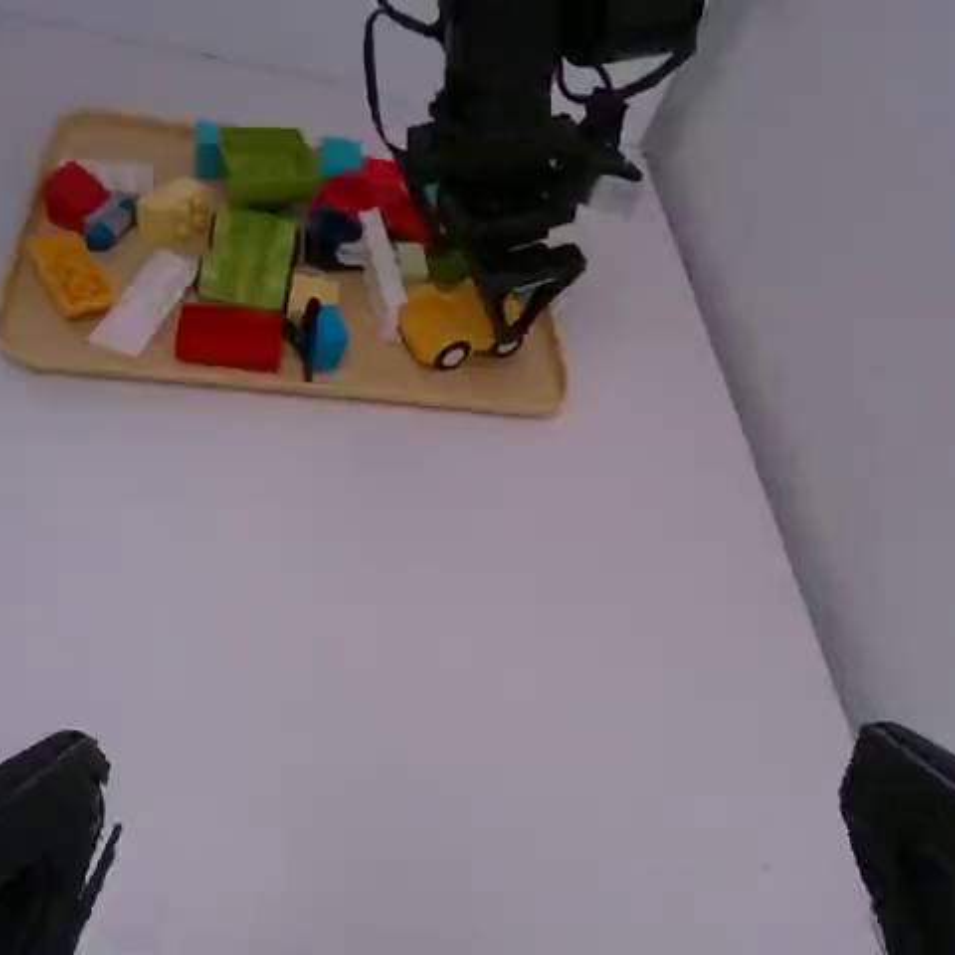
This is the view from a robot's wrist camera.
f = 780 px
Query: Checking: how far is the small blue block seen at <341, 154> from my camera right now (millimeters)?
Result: It's roughly 624 mm from the lens.
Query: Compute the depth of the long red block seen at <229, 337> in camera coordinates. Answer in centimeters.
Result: That's 49.5 cm.
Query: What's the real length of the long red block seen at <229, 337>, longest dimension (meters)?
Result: Estimated 0.064 m.
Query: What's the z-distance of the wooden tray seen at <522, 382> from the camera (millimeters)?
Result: It's 573 mm away.
